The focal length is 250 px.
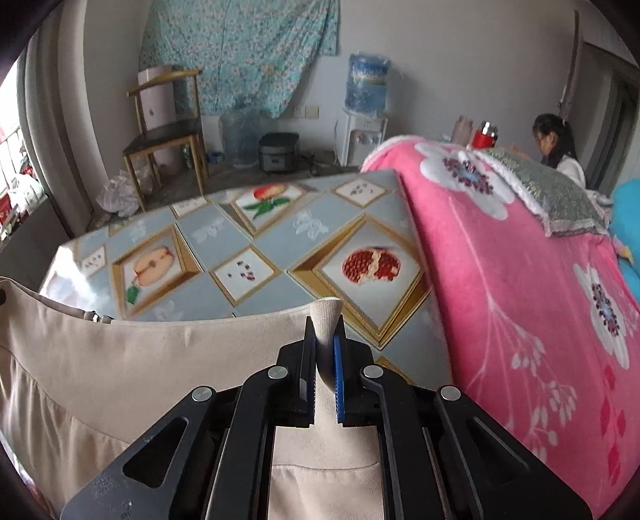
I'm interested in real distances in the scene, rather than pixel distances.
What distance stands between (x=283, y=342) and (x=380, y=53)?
1705mm

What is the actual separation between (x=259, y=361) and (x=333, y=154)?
1.694 m

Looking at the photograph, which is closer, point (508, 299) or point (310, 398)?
point (310, 398)

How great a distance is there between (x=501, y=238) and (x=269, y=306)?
34.1cm

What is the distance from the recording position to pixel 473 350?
0.664 ft

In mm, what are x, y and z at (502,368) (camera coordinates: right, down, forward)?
(179, 107, 177)

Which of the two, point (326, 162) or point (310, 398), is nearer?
point (310, 398)

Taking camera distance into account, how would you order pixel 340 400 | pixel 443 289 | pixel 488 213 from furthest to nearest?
1. pixel 488 213
2. pixel 443 289
3. pixel 340 400

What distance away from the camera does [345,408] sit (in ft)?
0.215

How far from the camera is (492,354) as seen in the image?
7.47 inches

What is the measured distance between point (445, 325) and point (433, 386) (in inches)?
3.15

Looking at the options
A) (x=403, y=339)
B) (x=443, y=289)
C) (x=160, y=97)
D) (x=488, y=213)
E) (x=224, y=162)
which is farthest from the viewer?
(x=224, y=162)

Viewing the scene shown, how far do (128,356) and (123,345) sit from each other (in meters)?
0.018

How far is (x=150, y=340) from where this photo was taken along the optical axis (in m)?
0.182

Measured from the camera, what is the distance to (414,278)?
255mm

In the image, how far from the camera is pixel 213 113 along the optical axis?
1333 mm

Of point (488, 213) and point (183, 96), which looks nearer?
point (488, 213)

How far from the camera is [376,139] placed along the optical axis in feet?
4.614

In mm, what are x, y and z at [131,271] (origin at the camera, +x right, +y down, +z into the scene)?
(-271, 16, 282)

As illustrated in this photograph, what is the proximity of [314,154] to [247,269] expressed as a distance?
1532 millimetres

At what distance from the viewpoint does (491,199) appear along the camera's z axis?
37.6 cm

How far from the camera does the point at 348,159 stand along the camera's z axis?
4.980ft

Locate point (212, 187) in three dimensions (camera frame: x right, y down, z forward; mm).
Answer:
(-627, -425, 1313)
